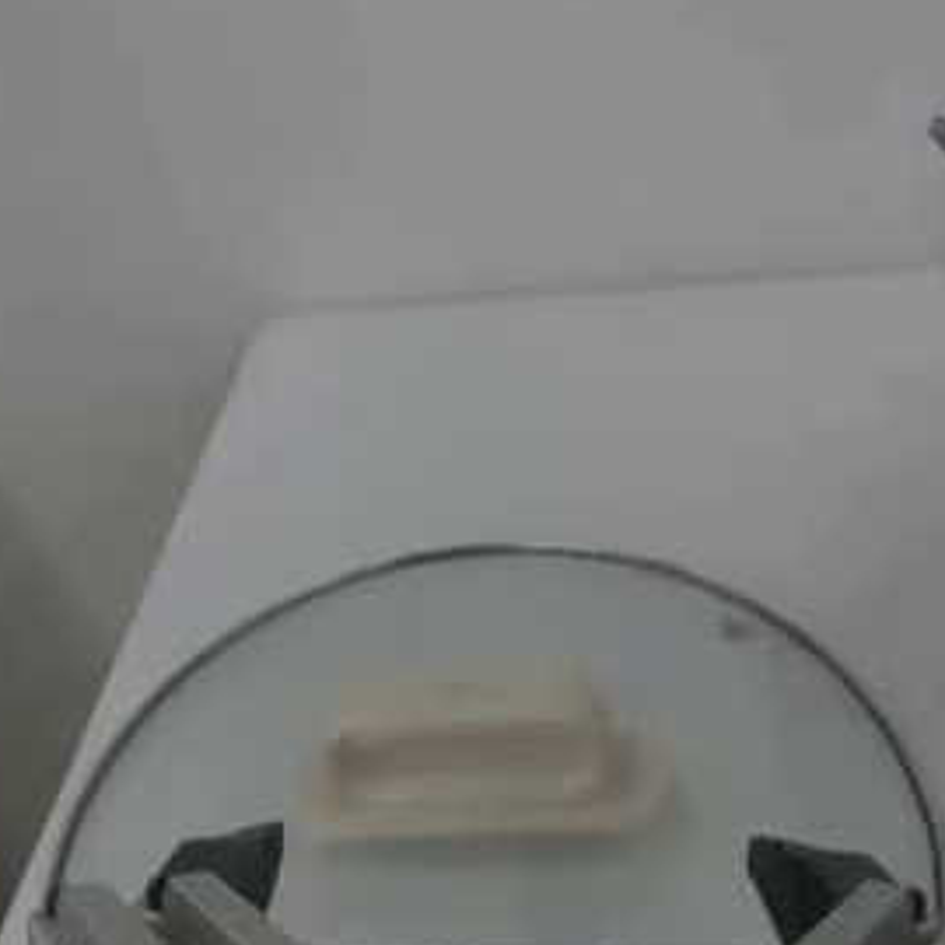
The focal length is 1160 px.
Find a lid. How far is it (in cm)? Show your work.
Pixel: (743, 719)
Edge pixels: (110, 750), (901, 750)
Apparent size = 901 − 110 = 791 px
Real size ≈ 26.8 cm
Distance = focal length × real size / apparent size = 1160 × 26.8 / 791 = 39.3 cm
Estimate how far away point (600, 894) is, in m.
0.34
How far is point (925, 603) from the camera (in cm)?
41.8
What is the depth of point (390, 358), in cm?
59.0
